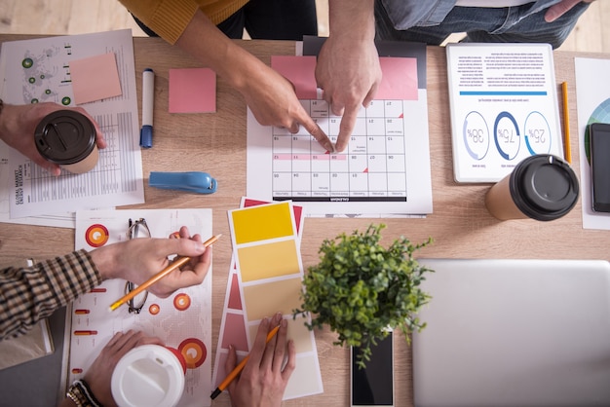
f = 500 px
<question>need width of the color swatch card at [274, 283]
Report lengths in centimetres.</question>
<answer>9.6 centimetres</answer>
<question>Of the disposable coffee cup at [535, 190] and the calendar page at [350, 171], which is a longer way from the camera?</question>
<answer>the calendar page</answer>
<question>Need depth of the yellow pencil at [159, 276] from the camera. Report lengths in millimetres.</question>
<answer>686 millimetres</answer>
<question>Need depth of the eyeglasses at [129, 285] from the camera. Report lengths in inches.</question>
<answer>30.0 inches</answer>
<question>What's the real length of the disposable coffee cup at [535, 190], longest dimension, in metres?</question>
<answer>0.132 metres</answer>
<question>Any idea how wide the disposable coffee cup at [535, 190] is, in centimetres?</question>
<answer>8.9 centimetres</answer>
